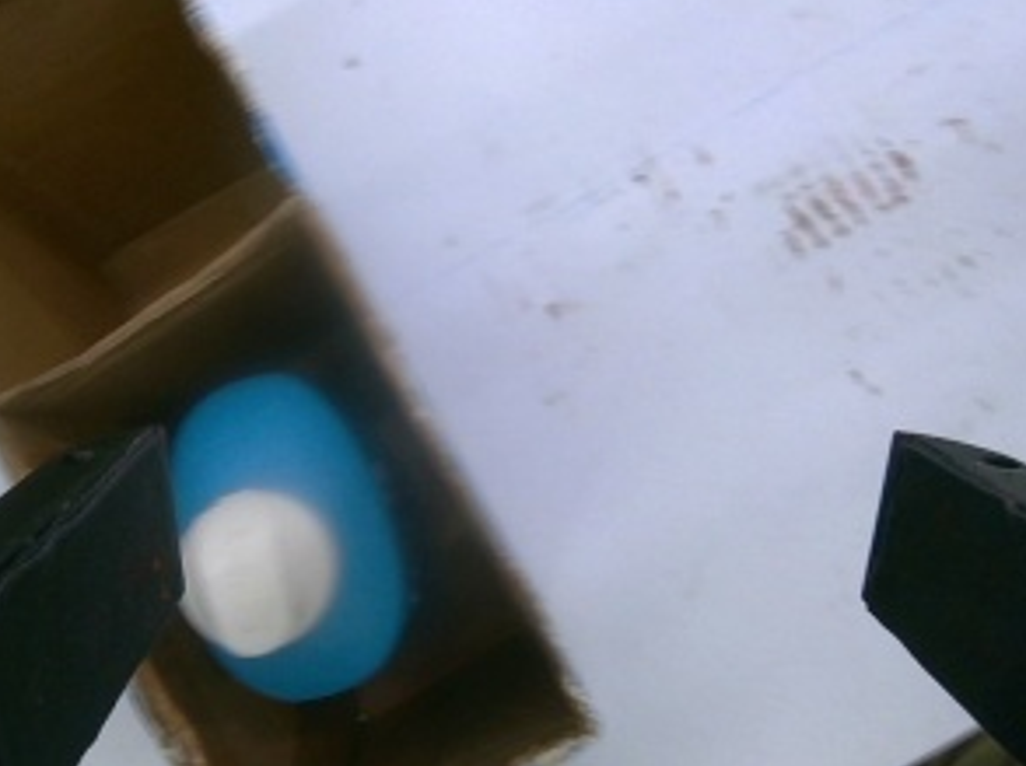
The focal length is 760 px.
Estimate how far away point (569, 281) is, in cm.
35.3
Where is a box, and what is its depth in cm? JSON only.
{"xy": [50, 180], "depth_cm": 28.3}
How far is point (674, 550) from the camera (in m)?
0.343
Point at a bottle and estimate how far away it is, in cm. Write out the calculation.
Position in the image: (313, 456)
Endpoints: (243, 378), (322, 694)
Size in pixels = √((322 − 243)² + (694 − 378)²) = 326 px
True size ≈ 8.2 cm
Distance = focal length × true size ÷ size in pixels = 760 × 8.2 ÷ 326 = 19.1 cm
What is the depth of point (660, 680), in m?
0.339
